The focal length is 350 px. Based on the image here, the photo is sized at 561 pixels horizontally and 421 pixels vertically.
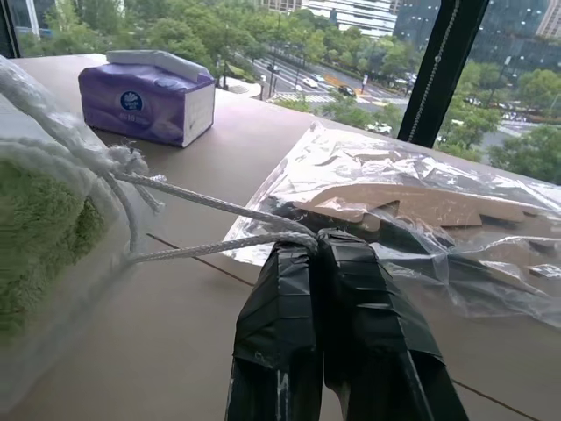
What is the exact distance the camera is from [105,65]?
0.371 metres

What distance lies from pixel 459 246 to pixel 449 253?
12mm

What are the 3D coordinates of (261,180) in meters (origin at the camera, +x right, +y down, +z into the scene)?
(-0.014, -0.029, 0.326)

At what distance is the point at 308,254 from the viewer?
0.081 meters

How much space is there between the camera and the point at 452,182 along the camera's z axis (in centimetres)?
29.8

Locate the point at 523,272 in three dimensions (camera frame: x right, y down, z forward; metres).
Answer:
(0.158, 0.039, 0.219)

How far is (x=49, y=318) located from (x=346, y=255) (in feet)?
0.398

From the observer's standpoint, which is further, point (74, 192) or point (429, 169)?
point (429, 169)

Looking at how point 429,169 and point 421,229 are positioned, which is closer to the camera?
point 421,229

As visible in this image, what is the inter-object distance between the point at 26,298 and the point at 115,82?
289 millimetres

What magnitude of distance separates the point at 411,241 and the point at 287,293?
0.191 metres

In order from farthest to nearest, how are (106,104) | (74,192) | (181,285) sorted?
(106,104) → (181,285) → (74,192)

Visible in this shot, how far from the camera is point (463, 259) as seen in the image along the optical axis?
22.2 cm

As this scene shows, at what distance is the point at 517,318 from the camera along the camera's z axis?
210 millimetres

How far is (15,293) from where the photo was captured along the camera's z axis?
0.118m

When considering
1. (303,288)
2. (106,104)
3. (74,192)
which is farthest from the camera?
(106,104)

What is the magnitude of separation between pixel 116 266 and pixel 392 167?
25.2 cm

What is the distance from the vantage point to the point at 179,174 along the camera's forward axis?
0.321 meters

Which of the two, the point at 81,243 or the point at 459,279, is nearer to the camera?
the point at 81,243

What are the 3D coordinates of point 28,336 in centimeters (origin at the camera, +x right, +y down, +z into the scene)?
(-9.2, 4.7, 12.7)

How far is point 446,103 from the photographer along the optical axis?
25.01 inches

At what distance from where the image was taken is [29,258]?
119mm

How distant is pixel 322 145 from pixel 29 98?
28.5 centimetres
